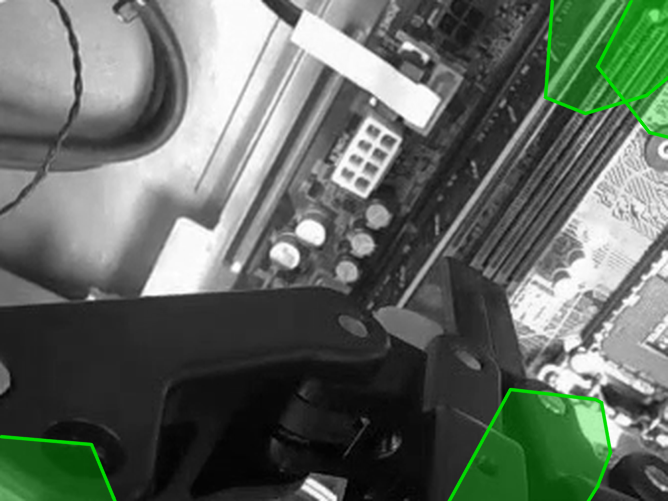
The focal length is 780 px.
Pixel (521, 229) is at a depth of 204 mm.
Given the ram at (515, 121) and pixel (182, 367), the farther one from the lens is the ram at (515, 121).
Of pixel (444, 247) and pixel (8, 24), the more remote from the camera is pixel (8, 24).
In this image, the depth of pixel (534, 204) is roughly 201 mm.
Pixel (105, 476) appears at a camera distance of 69 mm.
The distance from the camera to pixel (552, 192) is 200 mm.
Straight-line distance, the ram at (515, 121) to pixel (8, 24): 134 mm.
